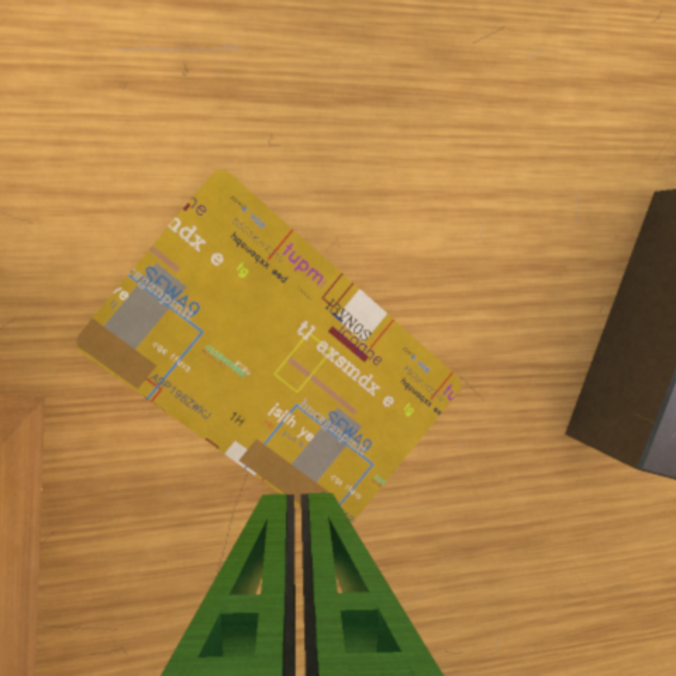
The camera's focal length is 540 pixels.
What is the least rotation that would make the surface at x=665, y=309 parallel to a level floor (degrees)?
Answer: roughly 90°
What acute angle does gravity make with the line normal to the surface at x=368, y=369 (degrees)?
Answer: roughly 0°
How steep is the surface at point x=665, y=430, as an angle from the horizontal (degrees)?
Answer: roughly 1°
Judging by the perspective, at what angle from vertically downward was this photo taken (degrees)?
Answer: roughly 19°
